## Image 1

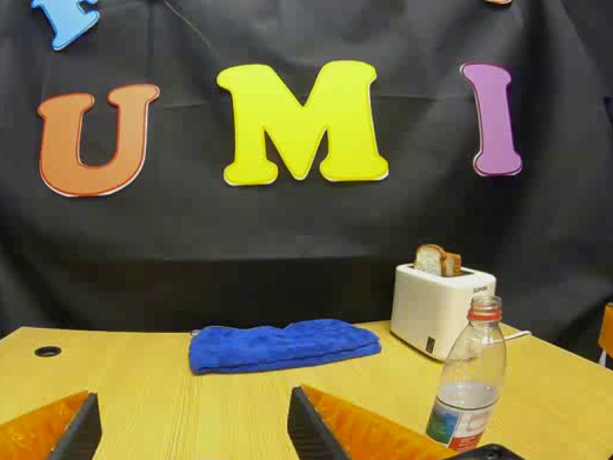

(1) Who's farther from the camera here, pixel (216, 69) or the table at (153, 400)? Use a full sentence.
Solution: Out of pixel (216, 69) and the table at (153, 400), the one further from the camera is pixel (216, 69).
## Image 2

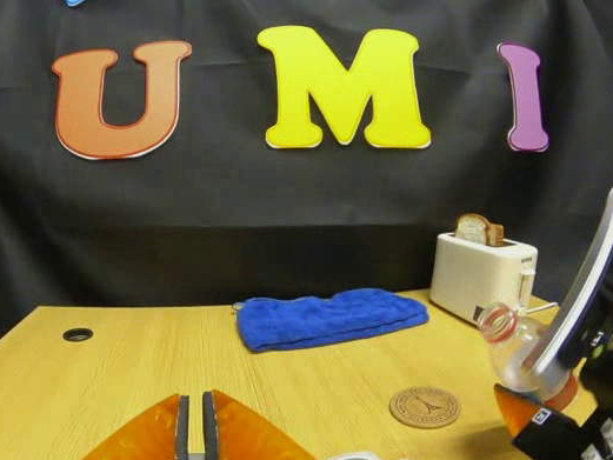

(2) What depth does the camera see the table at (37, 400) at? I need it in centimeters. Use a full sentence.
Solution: From the lens, the table at (37, 400) is about 32.3 cm away.
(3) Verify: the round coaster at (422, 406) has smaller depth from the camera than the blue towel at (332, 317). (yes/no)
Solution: Yes
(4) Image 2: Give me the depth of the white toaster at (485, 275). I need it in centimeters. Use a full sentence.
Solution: The white toaster at (485, 275) sits 60.3 cm from the camera.
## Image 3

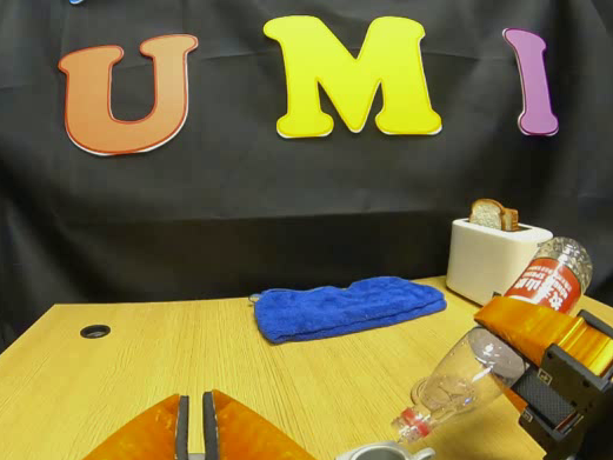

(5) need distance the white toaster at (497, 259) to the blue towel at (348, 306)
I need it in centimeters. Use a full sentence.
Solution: The white toaster at (497, 259) and the blue towel at (348, 306) are 28.2 cm apart.
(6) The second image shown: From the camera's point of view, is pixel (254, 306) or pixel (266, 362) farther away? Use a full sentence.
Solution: Given pixel (266, 362) and pixel (254, 306), the farther one from the lens is pixel (254, 306).
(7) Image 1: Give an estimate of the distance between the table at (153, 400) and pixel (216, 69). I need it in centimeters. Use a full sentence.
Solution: The direct distance between the table at (153, 400) and pixel (216, 69) works out to 73.7 cm.
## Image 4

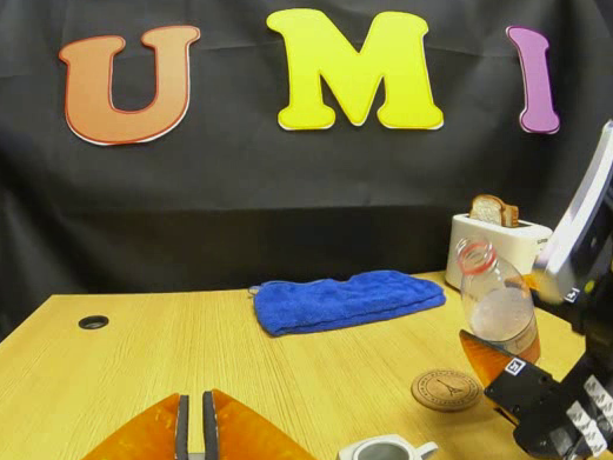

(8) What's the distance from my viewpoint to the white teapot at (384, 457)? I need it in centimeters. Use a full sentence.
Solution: The white teapot at (384, 457) sits 24.0 cm from the camera.
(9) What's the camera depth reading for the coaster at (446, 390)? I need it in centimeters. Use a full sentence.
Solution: Along the camera's viewing axis, the coaster at (446, 390) is 40.5 cm out.
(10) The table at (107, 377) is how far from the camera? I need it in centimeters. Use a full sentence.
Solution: The table at (107, 377) is at a depth of 39.3 cm.
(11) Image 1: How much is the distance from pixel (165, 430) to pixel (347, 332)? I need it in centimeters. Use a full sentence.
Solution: The 3D distance between pixel (165, 430) and pixel (347, 332) comes to 40.0 cm.
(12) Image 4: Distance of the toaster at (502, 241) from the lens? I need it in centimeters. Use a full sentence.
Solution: The distance between the lens and the toaster at (502, 241) is 59.4 cm.
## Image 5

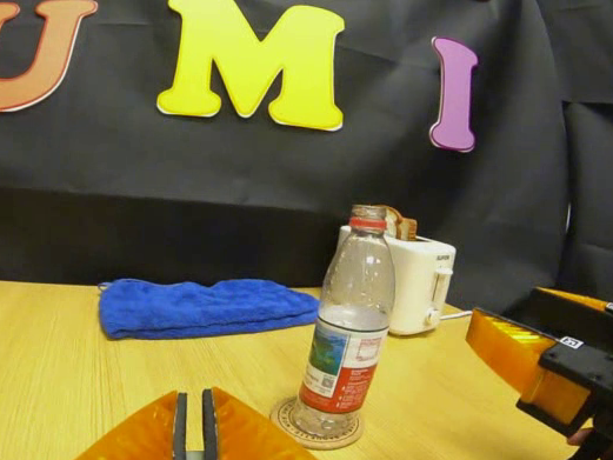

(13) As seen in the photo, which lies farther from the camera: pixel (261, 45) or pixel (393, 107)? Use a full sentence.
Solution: From the camera's viewpoint, the farther of pixel (261, 45) and pixel (393, 107) is pixel (393, 107).
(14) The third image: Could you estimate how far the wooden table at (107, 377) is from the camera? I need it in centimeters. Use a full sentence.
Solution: The z-distance from the camera to the wooden table at (107, 377) is 41.2 cm.
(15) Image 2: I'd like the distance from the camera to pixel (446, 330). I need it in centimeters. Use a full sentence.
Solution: Along the camera's viewing axis, pixel (446, 330) is 62.8 cm out.
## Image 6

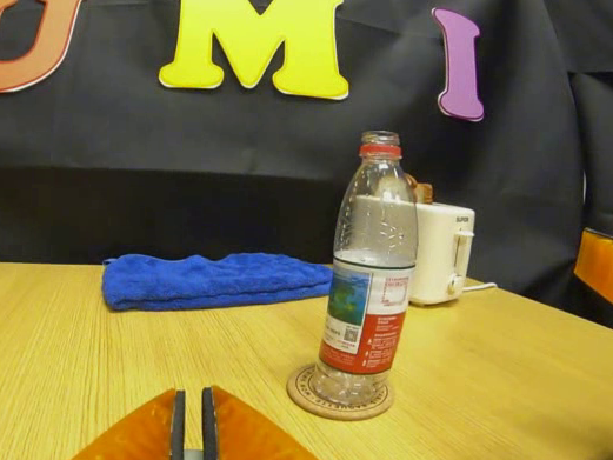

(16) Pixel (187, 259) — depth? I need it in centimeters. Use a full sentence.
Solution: The distance between the lens and pixel (187, 259) is 56.0 cm.
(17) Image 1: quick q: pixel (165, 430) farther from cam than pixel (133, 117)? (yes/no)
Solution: No
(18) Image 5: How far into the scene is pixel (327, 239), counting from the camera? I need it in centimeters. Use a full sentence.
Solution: The image puts pixel (327, 239) at a depth of 72.9 cm.
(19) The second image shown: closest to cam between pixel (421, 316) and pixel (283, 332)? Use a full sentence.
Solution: Pixel (421, 316) and pixel (283, 332) differ in depth, and the closer of them is pixel (283, 332).
